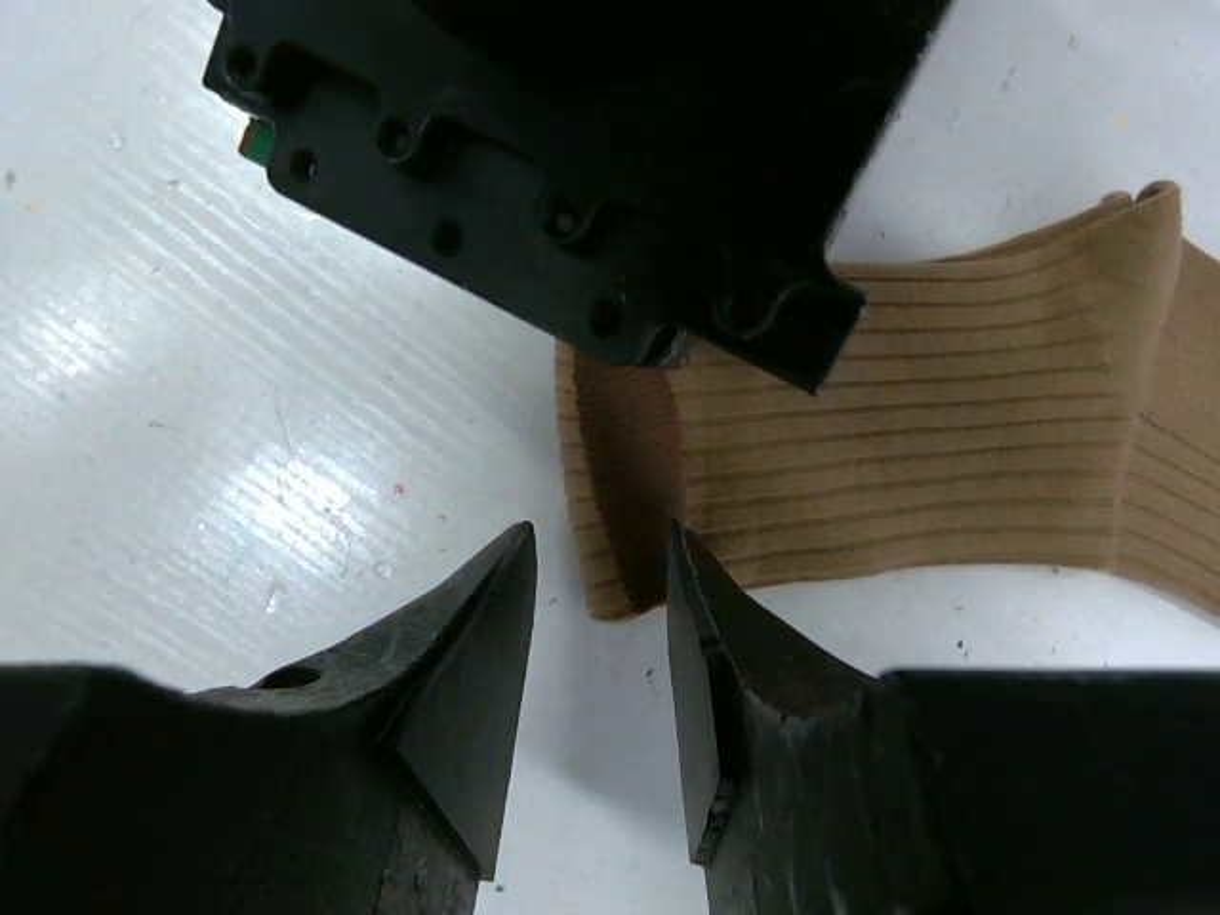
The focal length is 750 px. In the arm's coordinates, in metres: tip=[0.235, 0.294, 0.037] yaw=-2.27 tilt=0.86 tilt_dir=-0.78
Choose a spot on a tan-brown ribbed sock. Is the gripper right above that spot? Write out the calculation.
Tan-brown ribbed sock: at (973, 433)
Spot straight below the gripper: (595, 533)
Gap right in the image ≈ 0.093 m
Gap up in the image ≈ 0.022 m
Image right, in the arm's axes = (cos(yaw), sin(yaw)) = (cos(-2.27), sin(-2.27)) = (-0.644, -0.765)
Image up, in the arm's axes = (-sin(yaw), cos(yaw)) = (0.765, -0.644)
Move = gap right × image right + gap up × image up = 0.093 × (-0.644, -0.765) + 0.022 × (0.765, -0.644) = (-0.043, -0.085) m
Goal = tip + move = (0.235, 0.294) + (-0.043, -0.085) = (0.192, 0.209) m
Length of the move = √((-0.043)² + (-0.085)²) = 0.095 m
Lined up (within 0.02 m)? 0.095 ≥ 0.02, so no
